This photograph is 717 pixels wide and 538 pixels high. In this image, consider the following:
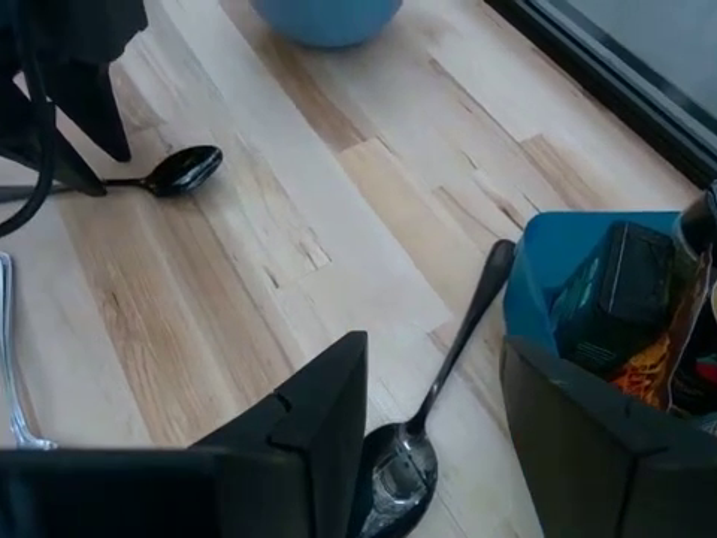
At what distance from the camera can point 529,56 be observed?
0.423 metres

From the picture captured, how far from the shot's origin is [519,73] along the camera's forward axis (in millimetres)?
409

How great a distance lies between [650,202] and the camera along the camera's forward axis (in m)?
0.343

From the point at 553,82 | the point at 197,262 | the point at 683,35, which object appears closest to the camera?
the point at 197,262

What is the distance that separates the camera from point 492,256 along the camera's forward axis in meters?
0.313

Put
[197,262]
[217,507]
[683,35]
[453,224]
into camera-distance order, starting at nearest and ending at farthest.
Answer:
[217,507] < [197,262] < [453,224] < [683,35]

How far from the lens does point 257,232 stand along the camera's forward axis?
12.53 inches

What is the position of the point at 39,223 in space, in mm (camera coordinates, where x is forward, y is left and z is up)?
(317, 199, 28)

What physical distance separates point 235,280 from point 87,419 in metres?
0.104

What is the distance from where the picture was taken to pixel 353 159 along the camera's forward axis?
35.4 cm

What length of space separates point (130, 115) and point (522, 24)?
1.128 feet

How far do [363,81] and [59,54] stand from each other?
0.210 metres

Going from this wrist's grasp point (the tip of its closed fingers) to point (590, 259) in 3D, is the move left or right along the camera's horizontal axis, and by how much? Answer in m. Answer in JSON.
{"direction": "right", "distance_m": 0.103}

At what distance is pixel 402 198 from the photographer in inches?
13.26

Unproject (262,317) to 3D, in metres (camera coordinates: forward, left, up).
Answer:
(0.288, 0.055, -0.028)

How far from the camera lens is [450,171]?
1.152ft

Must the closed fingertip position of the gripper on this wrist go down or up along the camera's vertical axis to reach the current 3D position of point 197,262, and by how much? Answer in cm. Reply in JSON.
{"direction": "up", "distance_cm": 2.3}

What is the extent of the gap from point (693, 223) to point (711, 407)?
0.084 metres

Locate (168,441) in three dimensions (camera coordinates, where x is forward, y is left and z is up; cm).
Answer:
(25.2, 9.6, -8.8)

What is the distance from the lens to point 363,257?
31.1 cm

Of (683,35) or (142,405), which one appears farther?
(683,35)

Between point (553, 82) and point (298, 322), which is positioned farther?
point (553, 82)

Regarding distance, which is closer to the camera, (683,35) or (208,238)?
(208,238)

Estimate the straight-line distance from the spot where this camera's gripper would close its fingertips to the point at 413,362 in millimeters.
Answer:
173

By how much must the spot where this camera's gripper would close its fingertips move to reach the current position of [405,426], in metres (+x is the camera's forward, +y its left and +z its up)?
(0.144, -0.007, -0.063)

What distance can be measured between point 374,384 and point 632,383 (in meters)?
0.130
